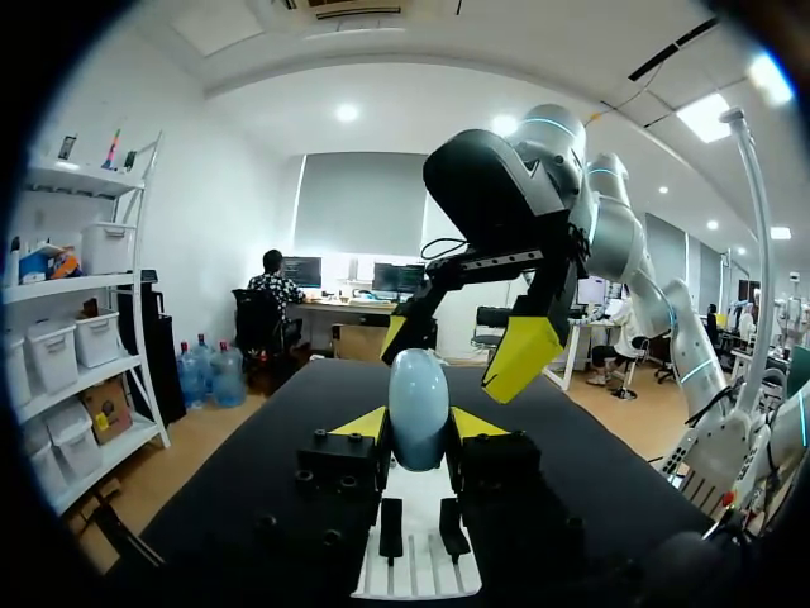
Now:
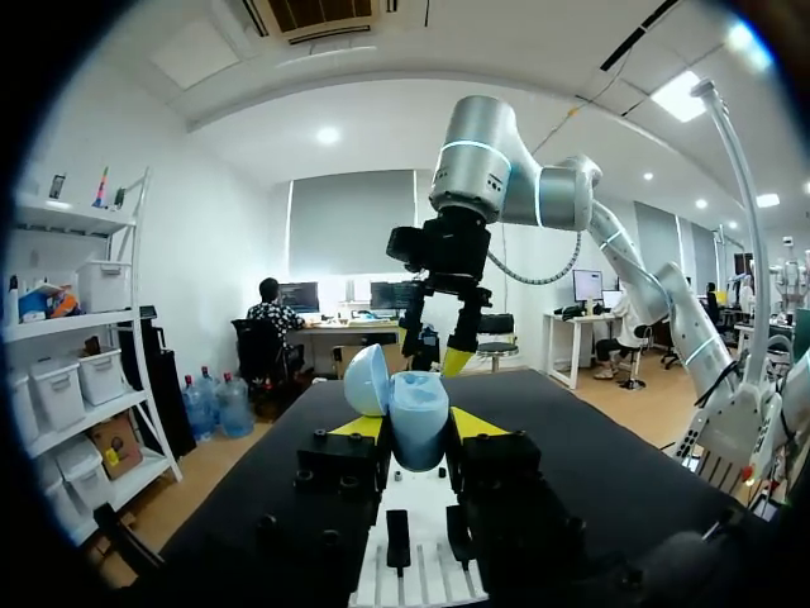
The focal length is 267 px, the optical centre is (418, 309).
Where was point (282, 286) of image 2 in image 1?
[286, 259]
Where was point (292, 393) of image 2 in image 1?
[288, 368]
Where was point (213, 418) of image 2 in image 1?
[205, 387]
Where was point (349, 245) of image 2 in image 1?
[357, 224]
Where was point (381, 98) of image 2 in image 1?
[404, 81]
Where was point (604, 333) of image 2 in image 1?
[601, 339]
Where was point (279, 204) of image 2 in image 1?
[290, 177]
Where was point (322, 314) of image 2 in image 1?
[323, 290]
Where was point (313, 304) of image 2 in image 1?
[315, 279]
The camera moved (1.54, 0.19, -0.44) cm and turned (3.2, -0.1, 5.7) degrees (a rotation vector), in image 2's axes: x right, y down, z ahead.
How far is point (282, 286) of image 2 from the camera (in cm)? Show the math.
Same point in image 1: (286, 259)
Lens distortion: too large to triangulate
Depth by eye ≈ 264.1 cm
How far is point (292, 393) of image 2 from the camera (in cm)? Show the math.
Same point in image 1: (288, 368)
Lens distortion: too large to triangulate
Depth by eye ≈ 196.8 cm
